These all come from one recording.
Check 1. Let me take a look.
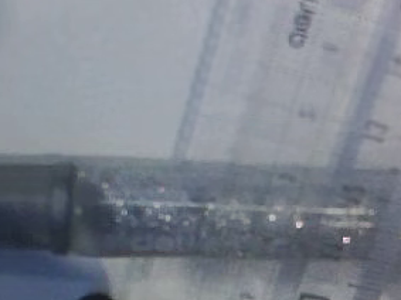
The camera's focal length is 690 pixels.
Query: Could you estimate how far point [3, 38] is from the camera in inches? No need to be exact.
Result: About 4 in.
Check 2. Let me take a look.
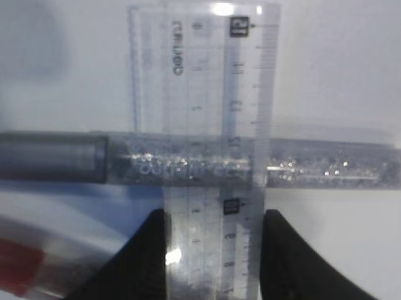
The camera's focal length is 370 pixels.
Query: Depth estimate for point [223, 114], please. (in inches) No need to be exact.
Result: Point [223, 114] sits about 4 in away.
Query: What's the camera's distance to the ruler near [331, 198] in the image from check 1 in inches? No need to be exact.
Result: Around 4 in.
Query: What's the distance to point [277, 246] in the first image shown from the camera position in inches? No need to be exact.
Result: Roughly 4 in from the viewpoint.
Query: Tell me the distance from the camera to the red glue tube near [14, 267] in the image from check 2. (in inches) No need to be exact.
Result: Somewhere near 4 in.
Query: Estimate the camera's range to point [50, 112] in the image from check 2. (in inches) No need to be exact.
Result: Roughly 4 in.
